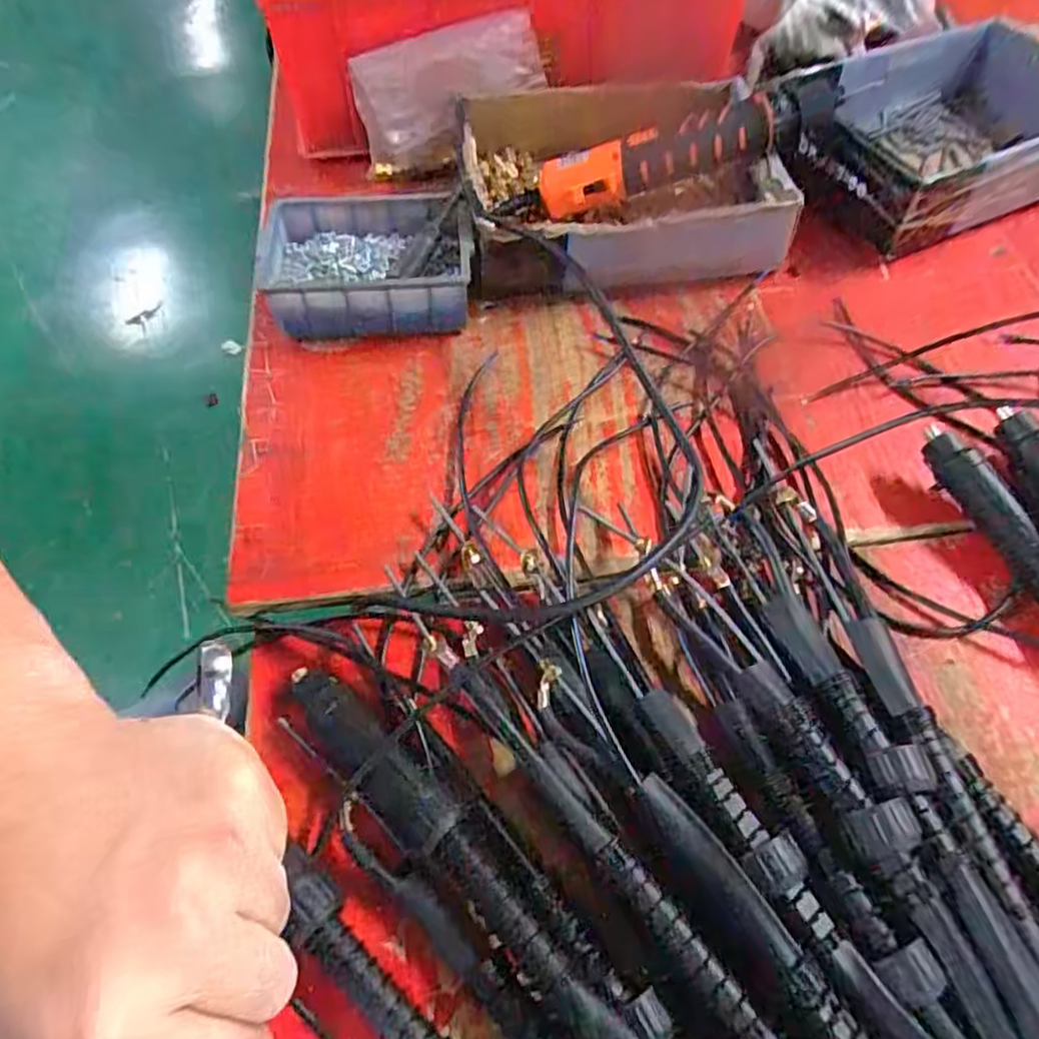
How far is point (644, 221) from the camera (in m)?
0.518
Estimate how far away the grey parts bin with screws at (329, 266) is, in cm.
51.1
